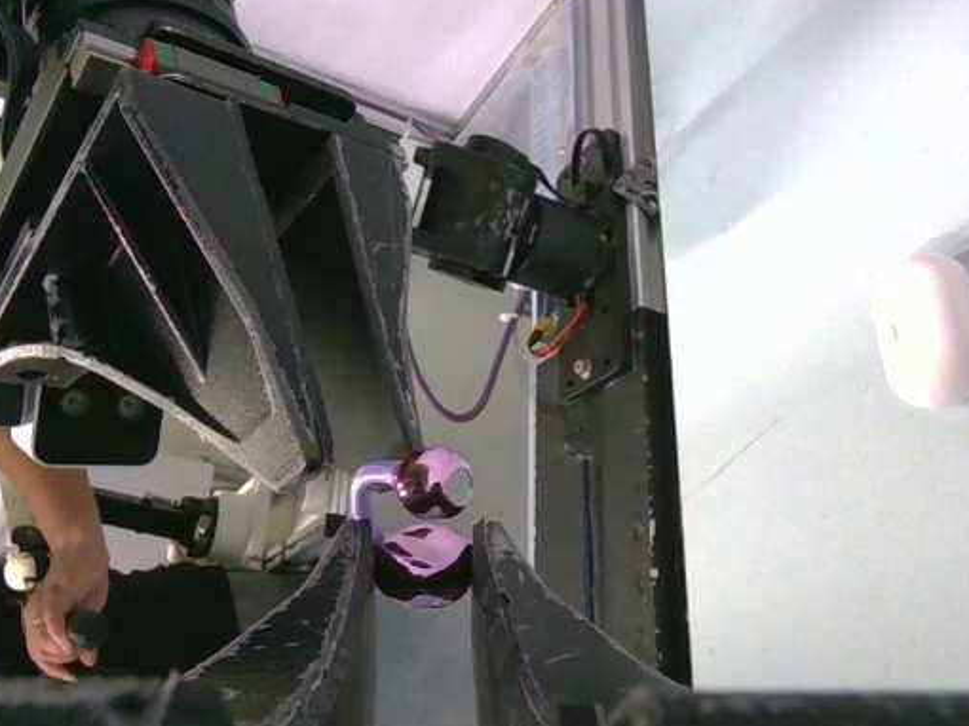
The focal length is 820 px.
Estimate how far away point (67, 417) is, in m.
0.25
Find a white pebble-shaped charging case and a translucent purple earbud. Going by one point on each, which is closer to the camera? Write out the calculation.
White pebble-shaped charging case: at (931, 325), depth: about 32.2 cm
Translucent purple earbud: at (420, 567), depth: about 12.2 cm
Depths: 12.2 < 32.2
Closer to the camera: translucent purple earbud
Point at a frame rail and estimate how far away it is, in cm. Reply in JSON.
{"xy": [645, 265], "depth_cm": 54.2}
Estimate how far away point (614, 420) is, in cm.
52.9
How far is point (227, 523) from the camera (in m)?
1.15
